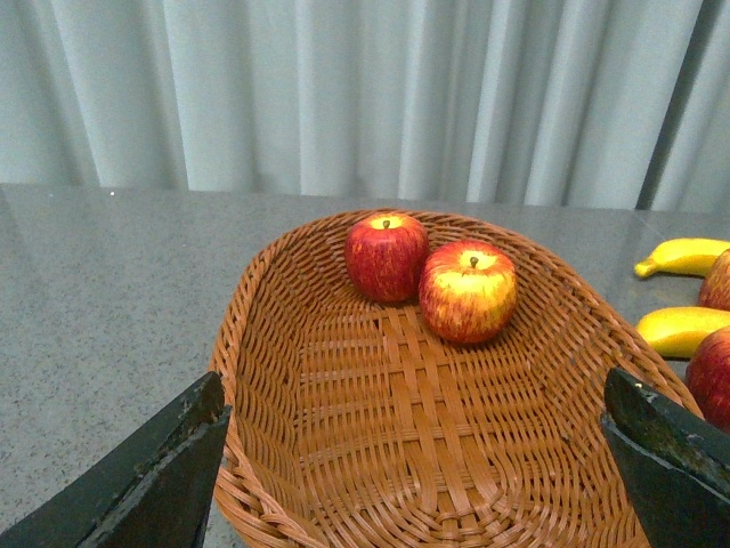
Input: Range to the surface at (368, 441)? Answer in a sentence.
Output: The surface at (368, 441) lies at roughly 25.9 centimetres from the camera.
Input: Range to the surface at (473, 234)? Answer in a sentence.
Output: The surface at (473, 234) lies at roughly 40.2 centimetres from the camera.
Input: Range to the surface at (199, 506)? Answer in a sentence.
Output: The surface at (199, 506) lies at roughly 8.5 centimetres from the camera.
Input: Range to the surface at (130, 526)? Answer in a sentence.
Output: The surface at (130, 526) lies at roughly 6.3 centimetres from the camera.
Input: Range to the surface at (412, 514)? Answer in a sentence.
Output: The surface at (412, 514) lies at roughly 22.2 centimetres from the camera.
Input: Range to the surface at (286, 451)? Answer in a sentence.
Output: The surface at (286, 451) lies at roughly 24.4 centimetres from the camera.
